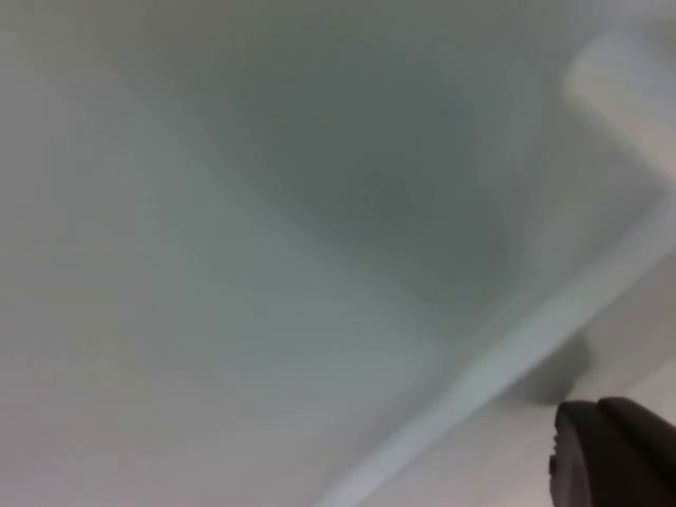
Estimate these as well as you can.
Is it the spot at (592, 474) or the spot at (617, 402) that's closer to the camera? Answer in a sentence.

Checking the spot at (592, 474) against the spot at (617, 402), the one with less depth is the spot at (592, 474).

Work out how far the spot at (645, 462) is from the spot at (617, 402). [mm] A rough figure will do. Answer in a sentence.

The distance from the spot at (645, 462) to the spot at (617, 402) is 22 millimetres.

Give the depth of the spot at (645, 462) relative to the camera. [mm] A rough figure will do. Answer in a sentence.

Looking through the camera, the spot at (645, 462) is about 93 millimetres away.

